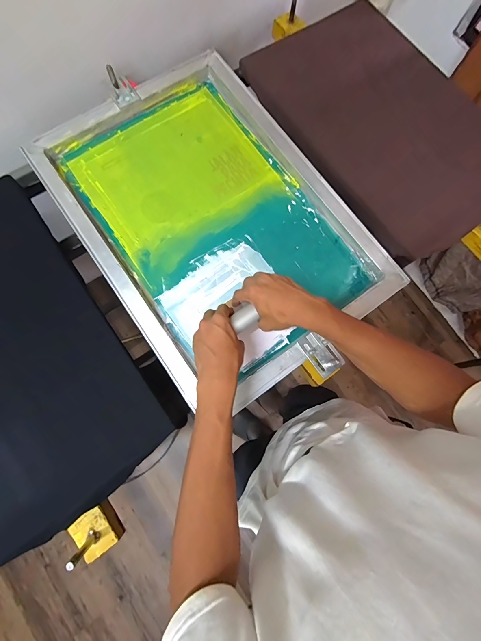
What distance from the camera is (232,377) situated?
36.8cm

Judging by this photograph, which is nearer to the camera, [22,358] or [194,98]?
[22,358]

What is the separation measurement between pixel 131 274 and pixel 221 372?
308mm

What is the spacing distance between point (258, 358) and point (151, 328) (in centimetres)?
19.9

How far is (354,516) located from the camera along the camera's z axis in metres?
0.244

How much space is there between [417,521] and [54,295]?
0.692 metres

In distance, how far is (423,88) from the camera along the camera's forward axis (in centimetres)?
67.6

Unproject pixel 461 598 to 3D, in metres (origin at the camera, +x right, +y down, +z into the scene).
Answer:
(0.118, 0.148, 0.154)

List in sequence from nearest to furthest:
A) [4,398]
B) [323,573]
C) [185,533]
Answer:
[323,573] → [185,533] → [4,398]

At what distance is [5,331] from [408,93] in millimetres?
1028

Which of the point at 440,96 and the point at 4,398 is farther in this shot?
the point at 440,96

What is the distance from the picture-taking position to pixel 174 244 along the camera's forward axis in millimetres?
569

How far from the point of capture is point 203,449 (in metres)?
0.328

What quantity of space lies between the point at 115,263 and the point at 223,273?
0.200 m

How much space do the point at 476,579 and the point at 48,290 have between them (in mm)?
730

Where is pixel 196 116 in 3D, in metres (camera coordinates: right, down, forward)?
(-0.097, -0.450, 0.636)

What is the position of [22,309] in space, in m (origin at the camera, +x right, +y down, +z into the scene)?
(-0.435, -0.021, 0.574)

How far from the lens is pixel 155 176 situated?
0.602m

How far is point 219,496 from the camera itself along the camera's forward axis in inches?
12.42

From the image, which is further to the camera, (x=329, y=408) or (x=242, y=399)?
(x=329, y=408)

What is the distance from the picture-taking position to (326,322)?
0.380 metres

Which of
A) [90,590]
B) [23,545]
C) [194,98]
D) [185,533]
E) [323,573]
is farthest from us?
[90,590]

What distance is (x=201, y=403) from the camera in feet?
1.159
